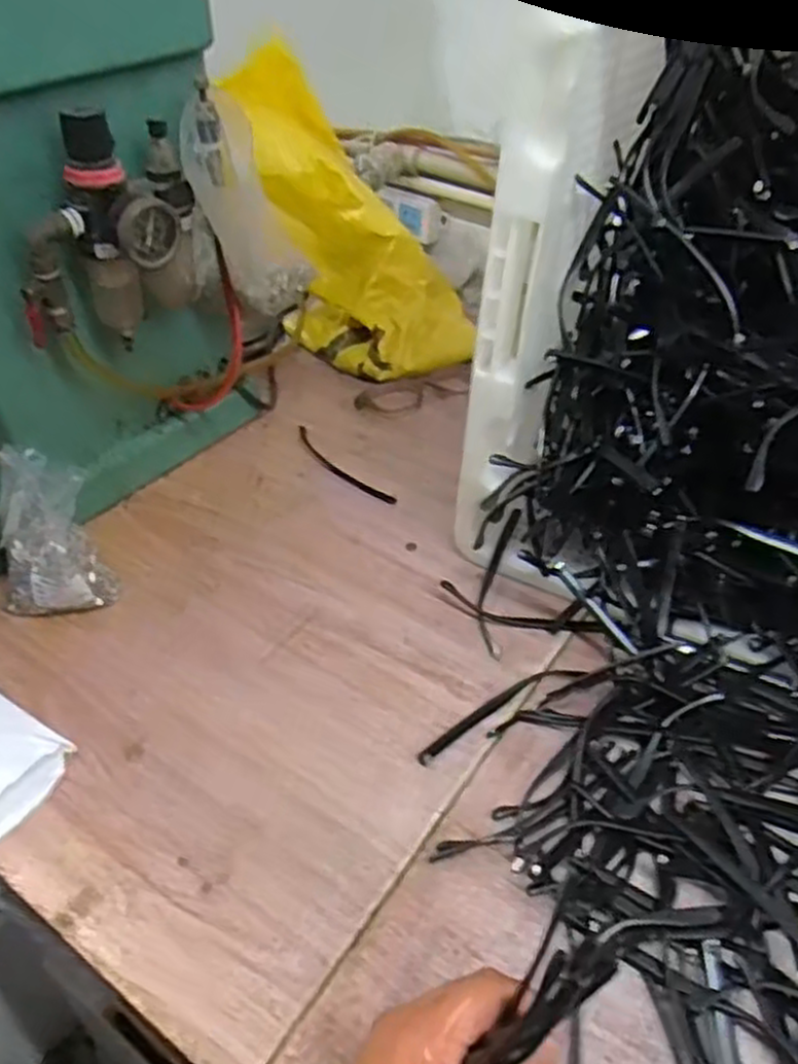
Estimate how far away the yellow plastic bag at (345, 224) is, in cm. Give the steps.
Edge pixels: (218, 78), (419, 374)
Real span ≈ 36.3 cm
Apparent span = √((419 − 218)² + (374 − 78)²) = 358 px
Focal length ≈ 800 px
Distance from the camera = focal length × real span / apparent span = 800 × 36.3 / 358 = 81.1 cm
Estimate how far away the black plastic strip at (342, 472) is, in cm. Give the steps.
Edge pixels: (298, 429), (395, 505)
Real span ≈ 10.8 cm
Apparent span = √((395 − 298)² + (505 − 429)²) = 123 px
Distance from the camera = focal length × real span / apparent span = 800 × 10.8 / 123 = 70.2 cm
